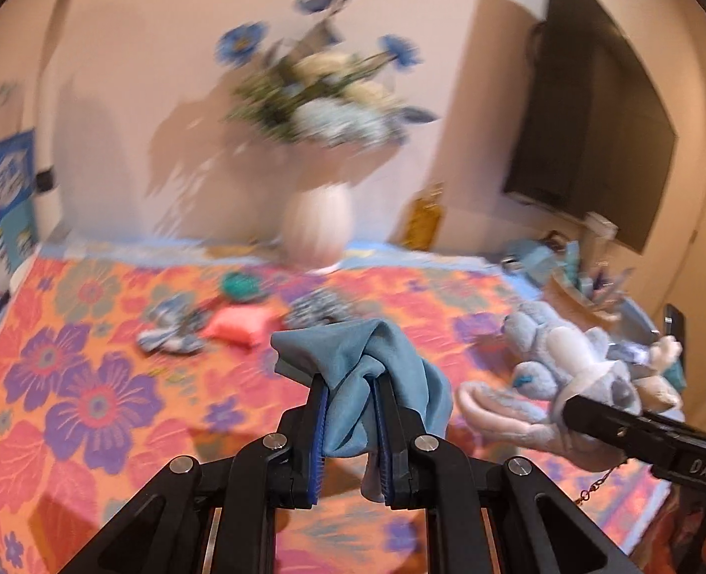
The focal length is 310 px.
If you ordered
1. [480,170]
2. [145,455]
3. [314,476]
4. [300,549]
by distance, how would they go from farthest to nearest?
[480,170]
[145,455]
[300,549]
[314,476]

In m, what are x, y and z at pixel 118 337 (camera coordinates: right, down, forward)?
(-0.223, 0.044, 0.225)

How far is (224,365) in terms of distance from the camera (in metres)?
0.239

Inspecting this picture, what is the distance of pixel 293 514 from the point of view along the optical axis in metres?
0.148

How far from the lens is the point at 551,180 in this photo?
45.8 cm

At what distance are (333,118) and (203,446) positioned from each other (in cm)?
32.1

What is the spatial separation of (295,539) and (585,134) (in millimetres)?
737

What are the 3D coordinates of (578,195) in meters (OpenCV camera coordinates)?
(0.484, -0.206, 0.504)

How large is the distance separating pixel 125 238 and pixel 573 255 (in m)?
0.611

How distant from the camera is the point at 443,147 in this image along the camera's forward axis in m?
0.477

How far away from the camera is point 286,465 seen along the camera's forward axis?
0.230 ft

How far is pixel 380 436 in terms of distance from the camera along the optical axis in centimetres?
8.1

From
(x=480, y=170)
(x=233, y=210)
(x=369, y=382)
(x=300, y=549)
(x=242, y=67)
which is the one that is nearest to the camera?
(x=369, y=382)

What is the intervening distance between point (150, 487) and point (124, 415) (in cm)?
17.7

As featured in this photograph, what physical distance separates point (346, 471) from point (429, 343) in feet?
0.584

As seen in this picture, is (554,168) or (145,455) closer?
(145,455)

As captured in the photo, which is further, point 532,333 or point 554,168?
point 554,168

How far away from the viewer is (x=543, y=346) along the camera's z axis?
0.157m

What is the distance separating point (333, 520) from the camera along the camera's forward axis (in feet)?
0.491

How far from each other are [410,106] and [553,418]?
0.449 metres

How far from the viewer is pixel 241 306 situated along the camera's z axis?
0.271 metres

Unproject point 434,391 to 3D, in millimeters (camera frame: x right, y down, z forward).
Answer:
(36, 45, 125)

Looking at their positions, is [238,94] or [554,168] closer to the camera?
[238,94]
